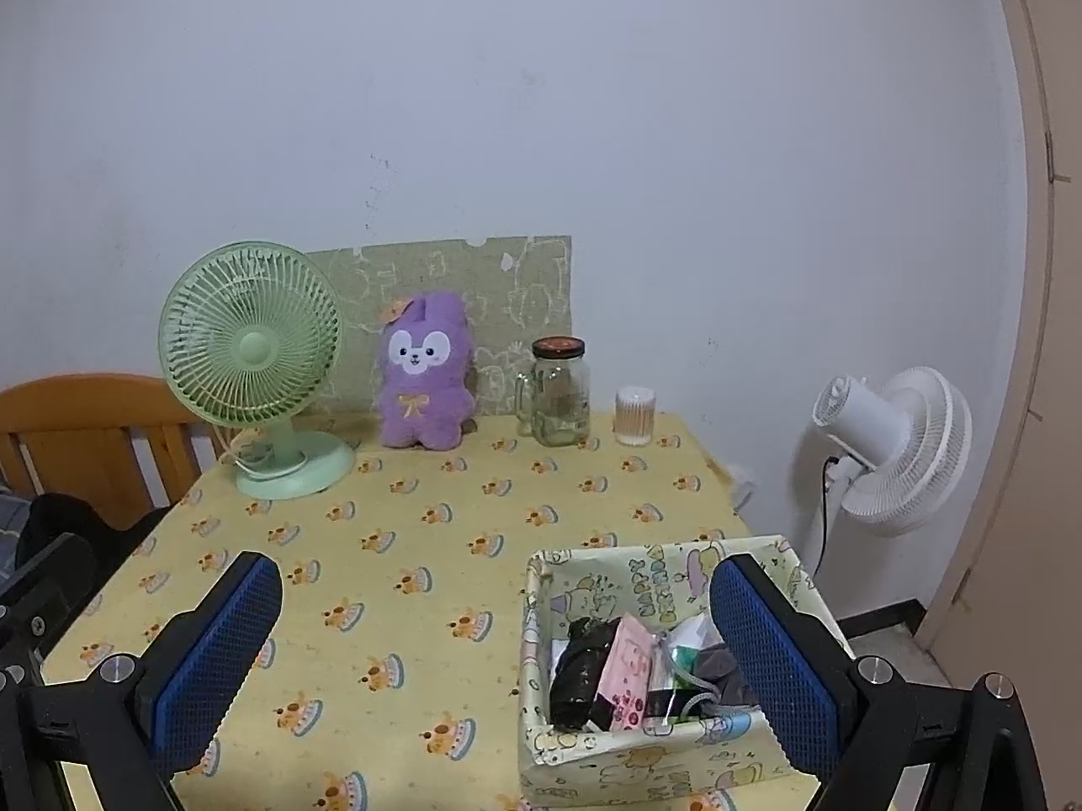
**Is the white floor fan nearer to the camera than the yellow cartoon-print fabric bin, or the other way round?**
the yellow cartoon-print fabric bin

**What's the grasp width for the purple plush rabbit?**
roughly 12.0cm

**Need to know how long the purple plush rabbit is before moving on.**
roughly 22.2cm

